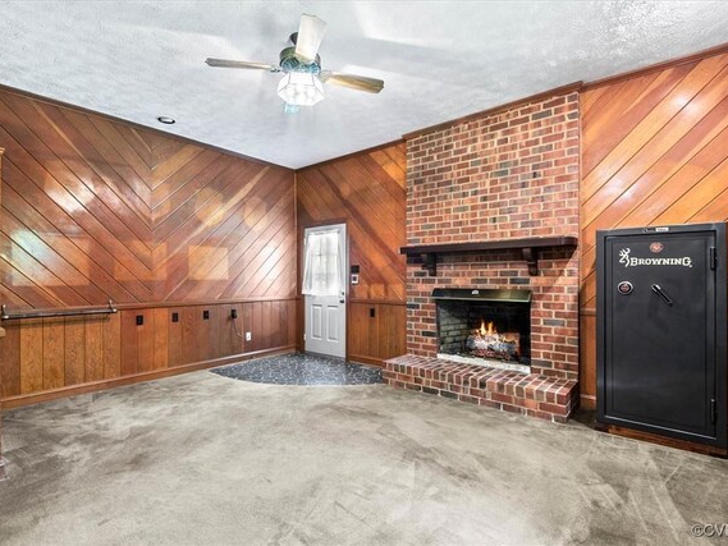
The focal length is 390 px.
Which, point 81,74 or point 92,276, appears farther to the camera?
point 92,276

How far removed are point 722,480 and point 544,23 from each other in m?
3.00

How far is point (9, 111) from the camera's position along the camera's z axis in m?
3.45

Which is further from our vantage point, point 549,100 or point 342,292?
point 342,292

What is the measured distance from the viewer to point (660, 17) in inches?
101

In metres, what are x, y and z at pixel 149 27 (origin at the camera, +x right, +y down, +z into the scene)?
(-1.46, -1.67, 2.64)

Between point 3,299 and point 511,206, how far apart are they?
472 cm

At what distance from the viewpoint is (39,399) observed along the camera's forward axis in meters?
3.59

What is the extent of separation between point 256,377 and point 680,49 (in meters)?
4.86

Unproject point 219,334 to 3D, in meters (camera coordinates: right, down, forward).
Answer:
(-1.90, 0.81, 5.09)

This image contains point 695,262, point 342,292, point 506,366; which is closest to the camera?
point 695,262

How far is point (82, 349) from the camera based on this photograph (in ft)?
12.7

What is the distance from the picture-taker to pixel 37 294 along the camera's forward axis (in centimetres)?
360

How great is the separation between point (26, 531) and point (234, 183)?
4207 mm

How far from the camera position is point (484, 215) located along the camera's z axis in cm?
400

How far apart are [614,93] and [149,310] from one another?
5104 mm

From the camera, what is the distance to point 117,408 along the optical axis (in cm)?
345

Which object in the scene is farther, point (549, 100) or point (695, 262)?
point (549, 100)

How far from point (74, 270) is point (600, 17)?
488cm

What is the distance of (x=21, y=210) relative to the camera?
3489mm

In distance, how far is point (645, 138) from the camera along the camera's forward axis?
10.5ft

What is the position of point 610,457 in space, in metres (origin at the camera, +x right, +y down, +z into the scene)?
(1.60, 1.19, 2.53)

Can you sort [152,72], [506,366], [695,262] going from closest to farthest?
[695,262] < [152,72] < [506,366]
